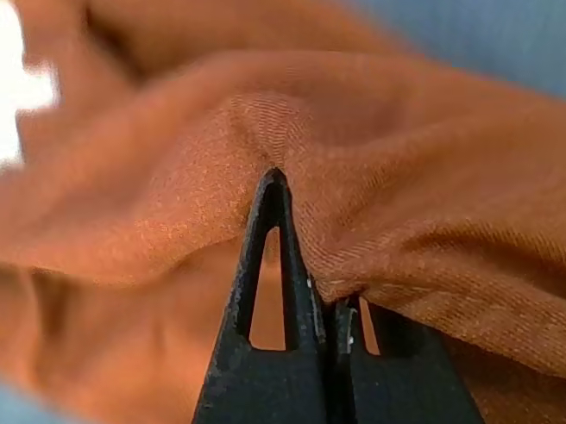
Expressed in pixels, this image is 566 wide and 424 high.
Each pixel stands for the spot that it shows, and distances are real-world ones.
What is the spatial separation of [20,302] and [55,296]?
2.2 cm

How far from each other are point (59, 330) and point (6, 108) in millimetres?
97

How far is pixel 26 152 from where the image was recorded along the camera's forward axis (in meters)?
0.223

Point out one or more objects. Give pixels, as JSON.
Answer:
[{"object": "garment", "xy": [483, 199]}]

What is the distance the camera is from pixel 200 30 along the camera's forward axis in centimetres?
20.0

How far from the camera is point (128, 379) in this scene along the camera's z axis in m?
0.216

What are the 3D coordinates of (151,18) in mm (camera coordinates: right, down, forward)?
(-49, -72, 203)

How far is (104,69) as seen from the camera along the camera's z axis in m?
0.206

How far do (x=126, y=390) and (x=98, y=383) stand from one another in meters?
0.015

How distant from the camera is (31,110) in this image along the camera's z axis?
22.0 centimetres

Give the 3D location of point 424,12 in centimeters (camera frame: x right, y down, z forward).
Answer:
(4.6, -6.6, 18.3)

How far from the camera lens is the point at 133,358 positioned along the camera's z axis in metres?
0.213

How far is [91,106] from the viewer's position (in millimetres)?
208

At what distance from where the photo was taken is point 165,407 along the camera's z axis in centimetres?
21.1
